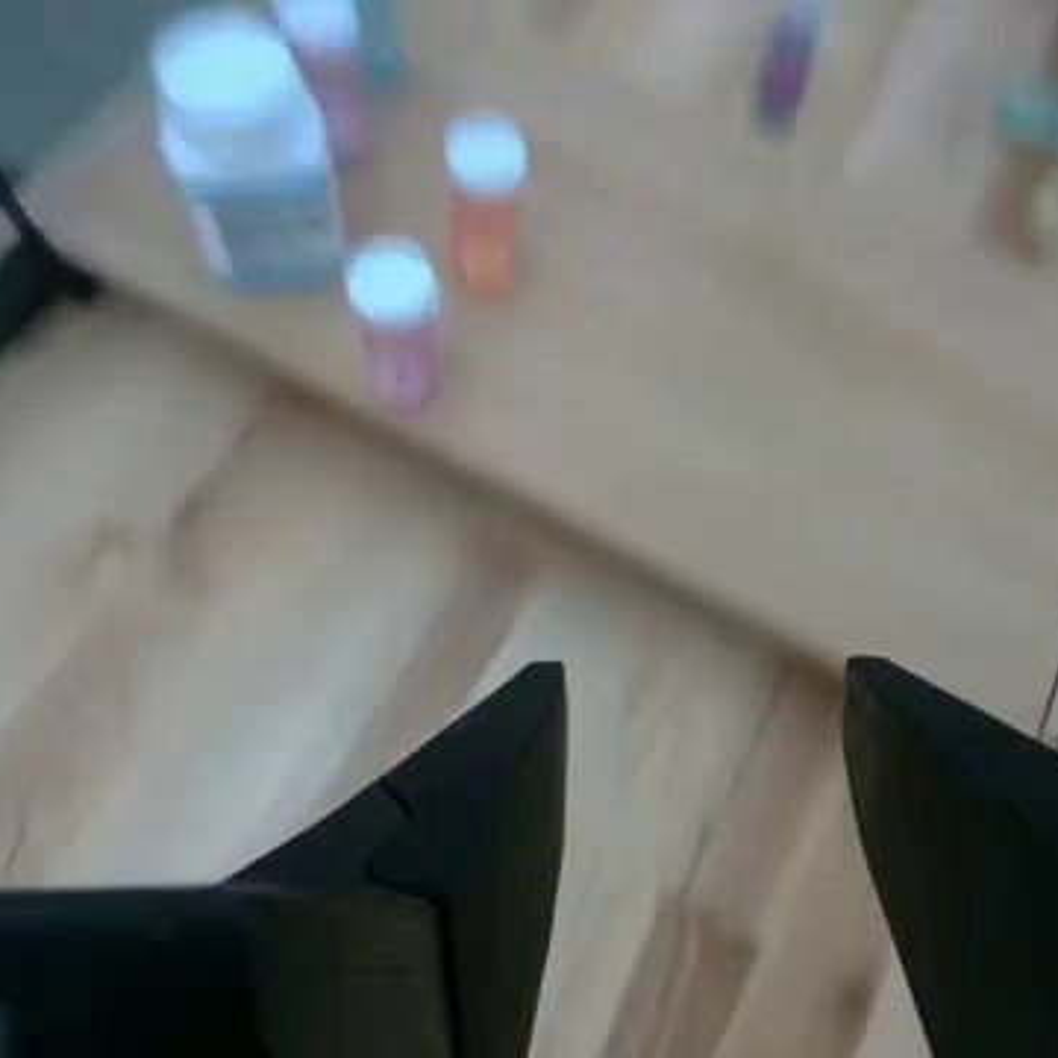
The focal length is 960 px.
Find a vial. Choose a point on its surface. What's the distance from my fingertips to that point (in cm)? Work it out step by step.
Where the fingertips would meet: pixel (705, 704), depth ≈ 11.0 cm
Vial: pixel (389, 268), depth ≈ 28.2 cm
Ahead = object depth − fingertip depth = 28.2 − 11.0 = 17.2 cm
Right of the fingertips ≈ -7.8 cm
Down from the fingertips ≈ -9.9 cm
Straight-line distance = √(ahead² + right² + down²) = √(17.2² + (-7.8)² + (-9.9)²) = 21.3 cm
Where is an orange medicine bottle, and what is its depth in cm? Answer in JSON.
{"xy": [486, 157], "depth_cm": 30.5}
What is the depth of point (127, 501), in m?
0.354
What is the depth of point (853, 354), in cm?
37.2
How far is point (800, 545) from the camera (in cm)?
33.8
